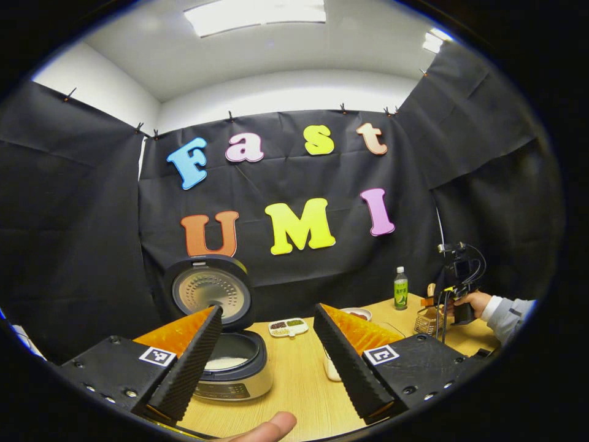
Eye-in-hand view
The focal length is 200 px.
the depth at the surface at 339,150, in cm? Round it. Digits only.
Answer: 106
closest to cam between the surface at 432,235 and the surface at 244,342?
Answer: surface at 244,342
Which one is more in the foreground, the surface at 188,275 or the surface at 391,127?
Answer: surface at 188,275
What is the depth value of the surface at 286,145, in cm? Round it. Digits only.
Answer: 103
